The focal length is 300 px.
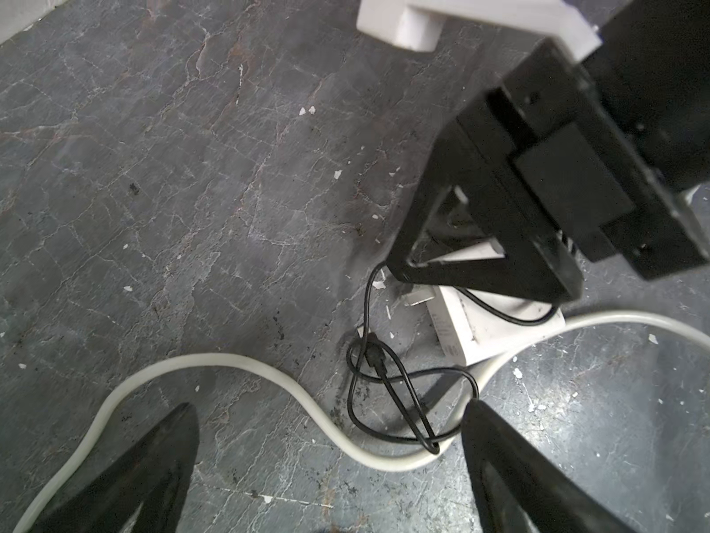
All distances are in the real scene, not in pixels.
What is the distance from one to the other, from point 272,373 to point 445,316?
10.4 centimetres

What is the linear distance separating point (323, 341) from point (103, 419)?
134mm

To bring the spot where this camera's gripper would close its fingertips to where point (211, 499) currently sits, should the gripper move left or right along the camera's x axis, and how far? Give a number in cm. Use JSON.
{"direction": "left", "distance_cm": 7.1}

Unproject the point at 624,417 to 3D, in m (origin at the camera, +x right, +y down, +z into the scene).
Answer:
(0.152, 0.080, 0.186)

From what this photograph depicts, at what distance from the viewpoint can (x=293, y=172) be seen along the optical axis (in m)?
0.202

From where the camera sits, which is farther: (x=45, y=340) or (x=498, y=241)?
(x=45, y=340)

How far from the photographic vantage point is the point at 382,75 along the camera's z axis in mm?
221

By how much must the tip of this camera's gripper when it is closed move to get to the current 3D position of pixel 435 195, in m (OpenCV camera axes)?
(0.038, -0.072, 0.019)

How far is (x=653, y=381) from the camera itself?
7.52 inches

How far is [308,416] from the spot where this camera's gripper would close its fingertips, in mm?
87

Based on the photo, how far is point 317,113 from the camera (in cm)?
21.2

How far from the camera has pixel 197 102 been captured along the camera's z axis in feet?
0.682

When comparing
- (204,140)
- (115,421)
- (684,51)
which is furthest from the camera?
(204,140)

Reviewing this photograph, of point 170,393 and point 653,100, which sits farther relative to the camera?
point 170,393

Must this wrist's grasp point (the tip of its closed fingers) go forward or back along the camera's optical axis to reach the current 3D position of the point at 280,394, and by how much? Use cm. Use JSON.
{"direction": "forward", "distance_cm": 7.9}

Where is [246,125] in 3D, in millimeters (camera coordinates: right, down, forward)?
(-79, -96, 207)

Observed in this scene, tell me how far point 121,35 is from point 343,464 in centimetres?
33.1

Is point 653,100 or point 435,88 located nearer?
point 653,100

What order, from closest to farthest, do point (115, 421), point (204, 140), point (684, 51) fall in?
point (684, 51) < point (115, 421) < point (204, 140)

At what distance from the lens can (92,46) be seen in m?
0.212

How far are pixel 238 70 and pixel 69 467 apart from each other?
10.31 inches

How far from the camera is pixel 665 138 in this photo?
85mm

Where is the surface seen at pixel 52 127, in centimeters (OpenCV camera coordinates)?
(-22.3, -9.5, 19.7)

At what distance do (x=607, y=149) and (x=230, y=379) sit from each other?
0.189 meters

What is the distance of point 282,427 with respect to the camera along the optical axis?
0.172 meters

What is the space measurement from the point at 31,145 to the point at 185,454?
252 millimetres

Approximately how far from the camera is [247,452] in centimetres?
16.8
